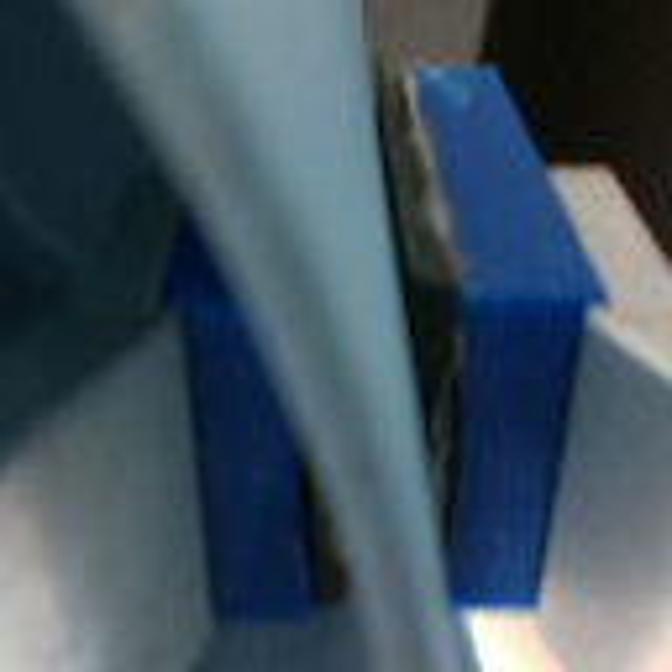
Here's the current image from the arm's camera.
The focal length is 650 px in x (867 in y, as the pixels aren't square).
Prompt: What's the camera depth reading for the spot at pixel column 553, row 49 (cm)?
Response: 44.0

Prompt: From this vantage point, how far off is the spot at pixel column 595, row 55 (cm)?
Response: 42.3

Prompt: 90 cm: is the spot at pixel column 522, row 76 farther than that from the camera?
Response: No

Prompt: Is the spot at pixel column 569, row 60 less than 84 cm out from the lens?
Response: Yes

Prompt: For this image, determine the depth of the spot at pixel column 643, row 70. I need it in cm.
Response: 41.0

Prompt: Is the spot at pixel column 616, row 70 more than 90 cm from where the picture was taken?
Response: No

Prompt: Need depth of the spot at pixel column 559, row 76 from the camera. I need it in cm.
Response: 44.9

